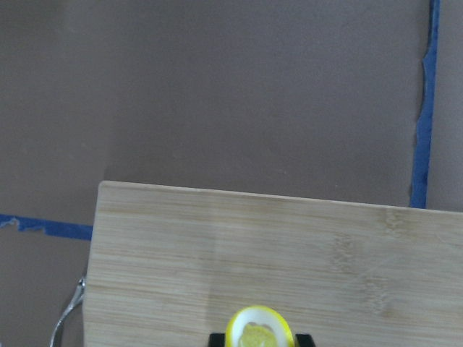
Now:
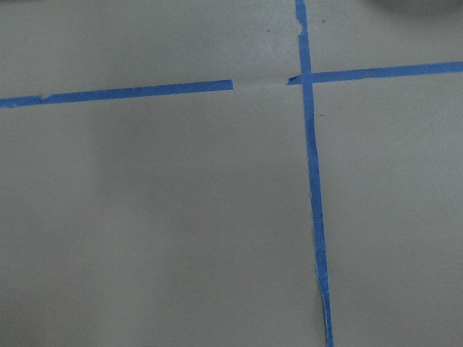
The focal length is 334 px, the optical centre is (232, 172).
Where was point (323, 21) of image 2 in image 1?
out of view
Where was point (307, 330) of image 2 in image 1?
[406, 29]
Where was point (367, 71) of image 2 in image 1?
out of view
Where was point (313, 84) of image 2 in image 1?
out of view
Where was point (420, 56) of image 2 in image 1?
out of view
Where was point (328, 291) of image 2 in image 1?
out of view
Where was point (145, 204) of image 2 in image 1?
out of view
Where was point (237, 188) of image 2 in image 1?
out of view
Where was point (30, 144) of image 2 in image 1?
out of view
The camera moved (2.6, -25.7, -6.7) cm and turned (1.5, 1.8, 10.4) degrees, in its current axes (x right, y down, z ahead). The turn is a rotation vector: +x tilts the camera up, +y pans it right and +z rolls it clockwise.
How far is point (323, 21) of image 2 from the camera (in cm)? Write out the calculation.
Same point in image 1: out of view, so can't triangulate
Estimated depth: about 33.1 cm
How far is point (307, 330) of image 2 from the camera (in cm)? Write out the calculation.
Same point in image 1: (406, 29)
Lens distortion: small
Without the rotation = (406, 29) rotated by (-1.5, -1.8, -10.4) degrees = (364, 14)
Parallax in y = 14 - 330 = -316 px
Pixels from centre = 14 - 172 = -158 px
Depth = (focal length * move down - pixels from centre * move ahead) / parallax = (334 * (-25.7) - (-158) * (-6.7)) / (-316) = (-8583.8 - 1058.6) / (-316) = -9642.4 / (-316) = 30.5 cm
